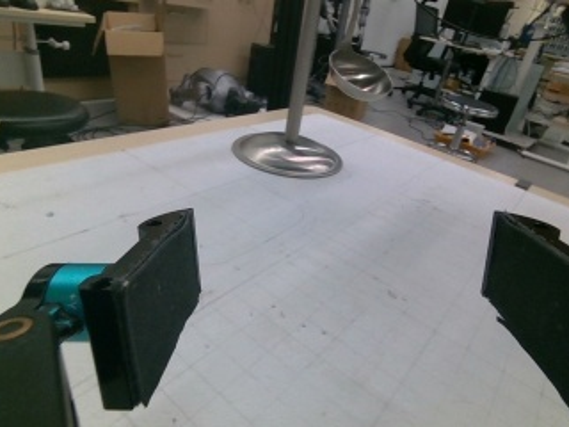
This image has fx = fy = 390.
**Question:** Give me the depth of the spot at pixel (326,410). In centimeters, please. Just the number.
**Answer:** 20.2

**Question:** Find the distance between the spot at pixel (258,331) and the camera. In centimeters, please. Just the number.
**Answer:** 24.2

**Question:** how much deeper in the frame is the spot at pixel (559,102) than the spot at pixel (246,410)
In centimeters, please. Just the number.
**Answer:** 360.0

**Question:** What distance is the spot at pixel (470,45) from the camera at? In centimeters, please. Just the number.
**Answer:** 353.0

**Question:** Of the spot at pixel (237,73) and the spot at pixel (395,330), which has the smaller depth?
**Answer:** spot at pixel (395,330)

**Question:** What is the true 3D distance from the spot at pixel (395,330) to the spot at pixel (246,410)? In centimeters, please. Just the number.
**Answer:** 11.6

